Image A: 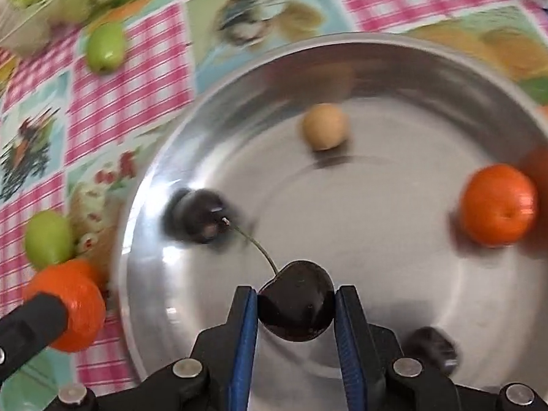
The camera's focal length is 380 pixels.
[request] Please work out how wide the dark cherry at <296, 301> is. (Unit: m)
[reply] about 0.027 m
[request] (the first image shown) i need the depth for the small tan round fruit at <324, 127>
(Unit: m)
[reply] about 0.188 m
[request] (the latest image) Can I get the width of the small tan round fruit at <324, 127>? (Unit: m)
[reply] about 0.026 m
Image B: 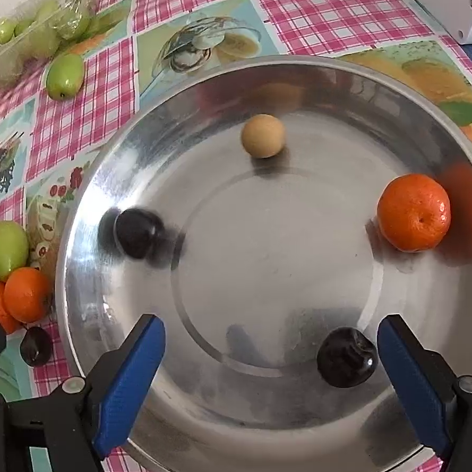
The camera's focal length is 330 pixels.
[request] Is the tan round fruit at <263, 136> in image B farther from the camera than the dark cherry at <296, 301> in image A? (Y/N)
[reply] Y
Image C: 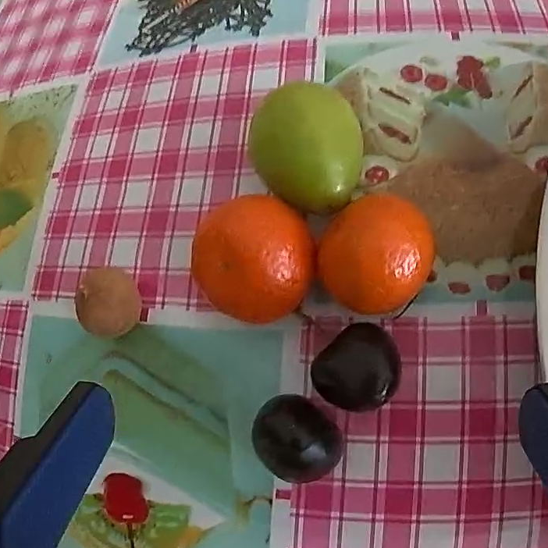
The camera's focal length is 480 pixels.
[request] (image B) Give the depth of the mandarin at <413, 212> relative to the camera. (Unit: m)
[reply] about 0.135 m
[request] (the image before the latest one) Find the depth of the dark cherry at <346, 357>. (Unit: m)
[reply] about 0.129 m
